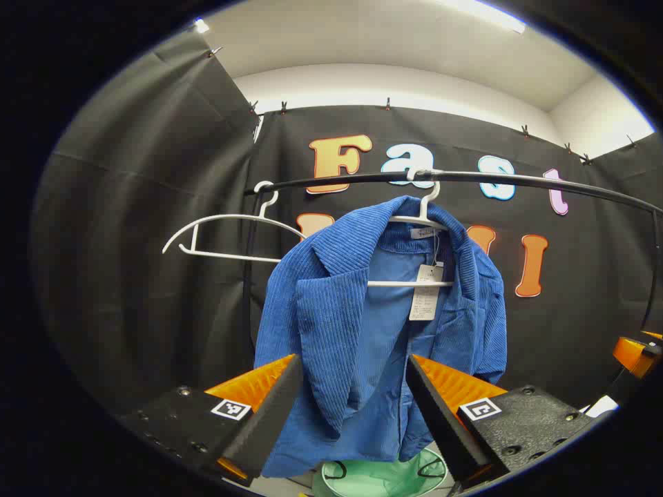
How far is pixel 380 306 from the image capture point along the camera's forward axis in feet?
0.935

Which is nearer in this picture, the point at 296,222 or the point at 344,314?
the point at 344,314

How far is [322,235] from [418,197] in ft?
2.267

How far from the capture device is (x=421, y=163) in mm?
808

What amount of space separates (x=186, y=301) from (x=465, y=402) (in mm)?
873

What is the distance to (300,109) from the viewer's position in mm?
982

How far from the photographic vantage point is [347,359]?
0.199 meters

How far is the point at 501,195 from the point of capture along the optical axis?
70.2 cm

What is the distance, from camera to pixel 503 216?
70.2cm

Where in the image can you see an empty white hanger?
(228, 238)

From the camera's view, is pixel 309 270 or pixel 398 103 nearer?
pixel 309 270

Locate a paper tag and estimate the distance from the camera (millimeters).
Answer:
[426, 293], 302 millimeters

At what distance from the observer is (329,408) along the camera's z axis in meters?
0.196

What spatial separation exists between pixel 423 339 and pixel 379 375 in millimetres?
97

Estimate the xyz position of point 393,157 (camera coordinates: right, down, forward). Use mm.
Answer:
(252, -442, 841)

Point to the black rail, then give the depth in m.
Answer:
[503,181], 0.230 m

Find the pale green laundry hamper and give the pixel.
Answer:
(386, 478)

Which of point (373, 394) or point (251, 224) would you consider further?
point (251, 224)

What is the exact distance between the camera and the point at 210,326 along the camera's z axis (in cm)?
78.8

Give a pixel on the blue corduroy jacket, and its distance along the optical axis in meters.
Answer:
[358, 324], 0.202 meters

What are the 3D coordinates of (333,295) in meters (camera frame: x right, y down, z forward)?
(0.001, 0.051, 0.210)

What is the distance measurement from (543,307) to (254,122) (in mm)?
1808
